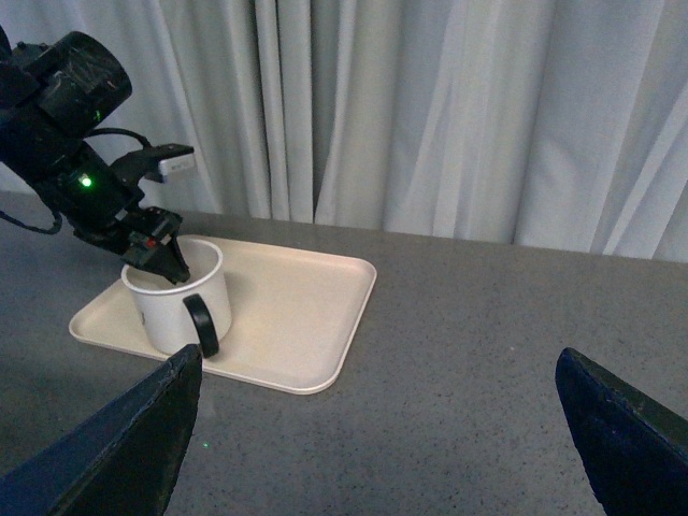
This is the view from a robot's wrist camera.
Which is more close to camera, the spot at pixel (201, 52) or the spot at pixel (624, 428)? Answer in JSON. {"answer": "spot at pixel (624, 428)"}
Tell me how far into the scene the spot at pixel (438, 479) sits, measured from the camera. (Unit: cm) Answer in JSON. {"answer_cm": 32}
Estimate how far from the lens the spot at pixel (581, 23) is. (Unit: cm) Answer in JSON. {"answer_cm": 44}
